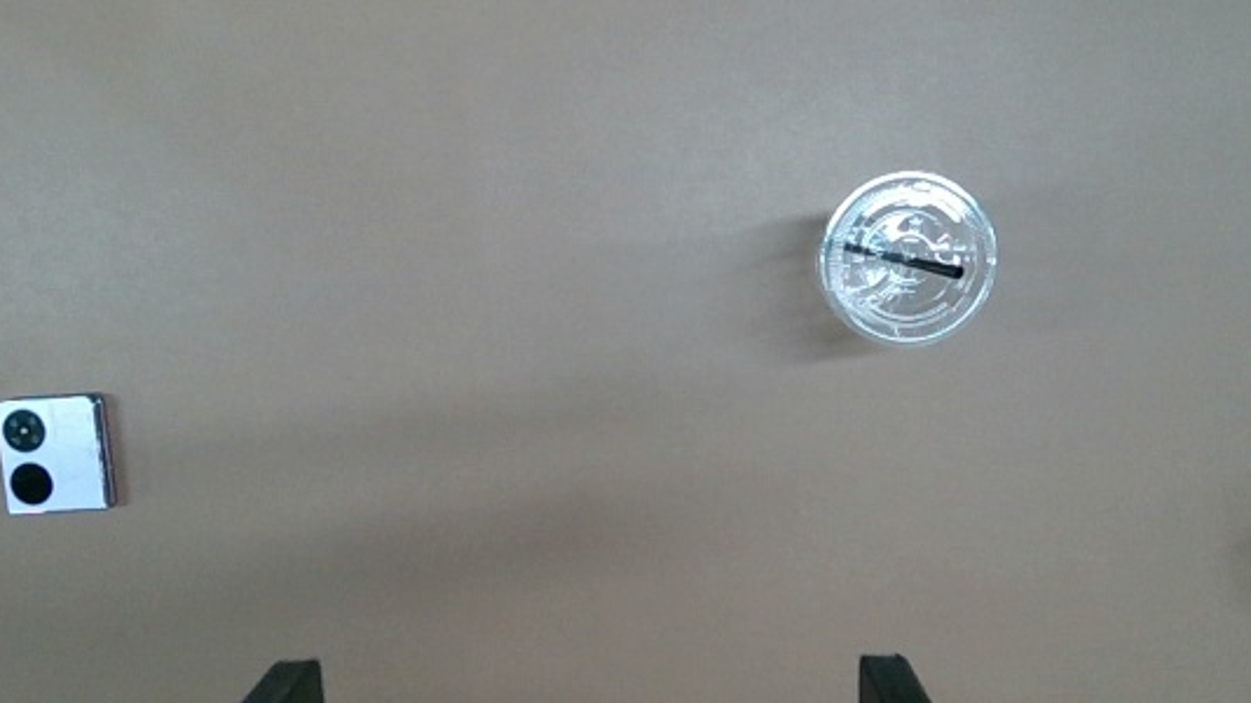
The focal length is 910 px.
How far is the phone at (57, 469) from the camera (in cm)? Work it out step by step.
True span ≈ 8.5 cm
Opposite edges: (49, 397), (62, 511)
Span in pixels = sqrt((62 - 49)^2 + (511 - 397)^2) = 115 px
Depth = focal length * true span / span in pixels = 910 * 8.5 / 115 = 67.3 cm
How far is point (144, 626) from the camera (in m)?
0.687
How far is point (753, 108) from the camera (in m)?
0.633
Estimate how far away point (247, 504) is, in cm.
67.4
